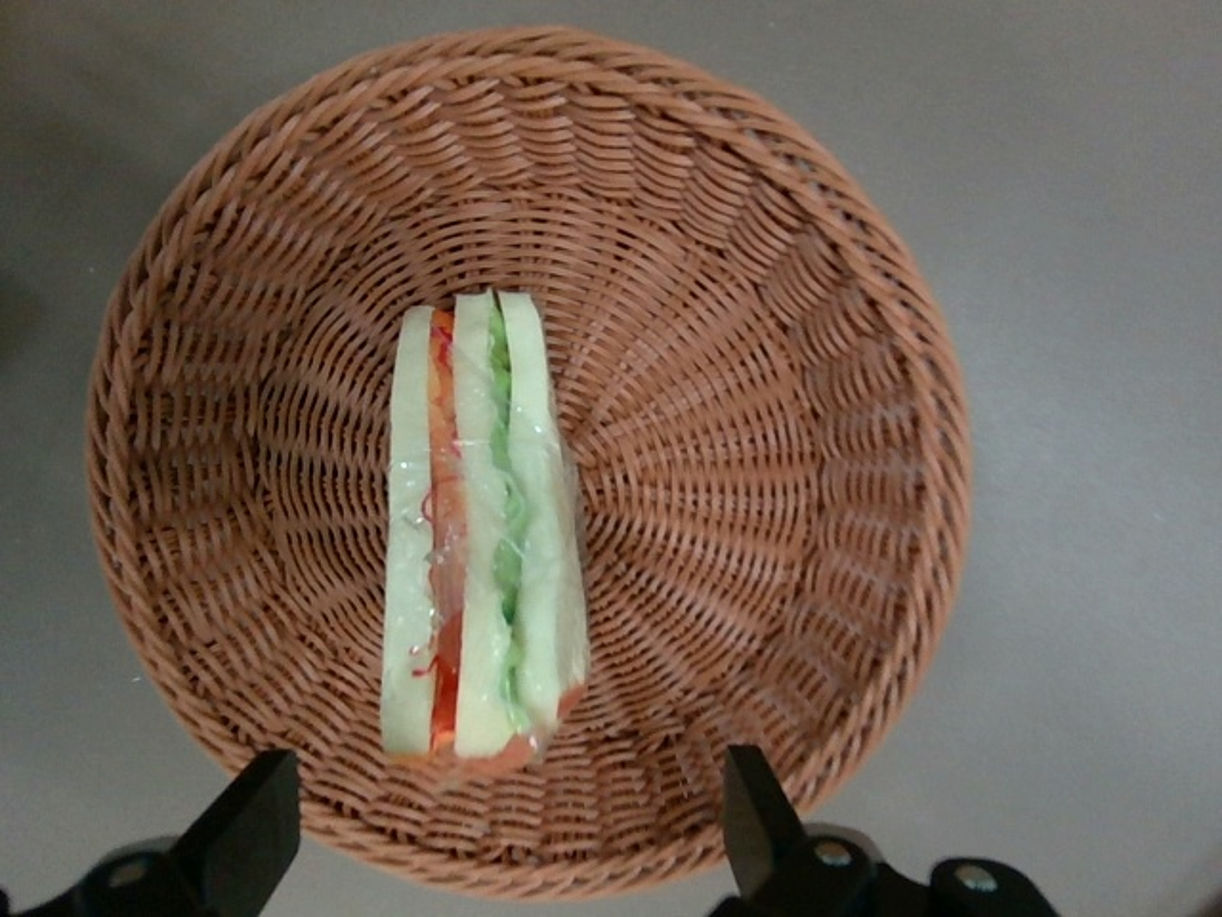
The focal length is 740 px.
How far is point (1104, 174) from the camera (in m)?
0.267
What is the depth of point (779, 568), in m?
0.283
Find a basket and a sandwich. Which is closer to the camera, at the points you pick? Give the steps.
Basket: pixel (802, 325), depth ≈ 26.1 cm
Sandwich: pixel (480, 526), depth ≈ 20.2 cm
Depths: 20.2 < 26.1
Answer: sandwich
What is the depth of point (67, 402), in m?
0.302
